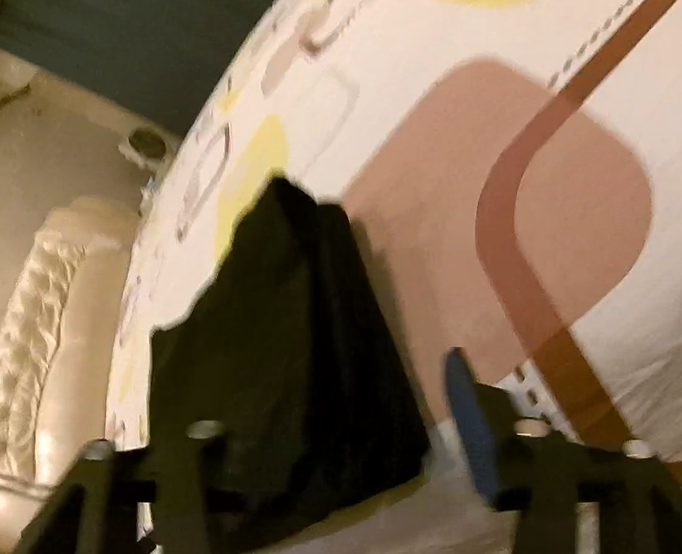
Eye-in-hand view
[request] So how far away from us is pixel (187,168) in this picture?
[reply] 109.3 cm
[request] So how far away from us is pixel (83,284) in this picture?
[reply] 143.5 cm
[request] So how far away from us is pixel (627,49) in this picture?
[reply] 11.4 cm
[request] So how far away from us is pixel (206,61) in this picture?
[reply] 246.0 cm
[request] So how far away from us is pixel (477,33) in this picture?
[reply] 20.3 cm
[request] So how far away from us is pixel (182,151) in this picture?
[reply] 146.0 cm
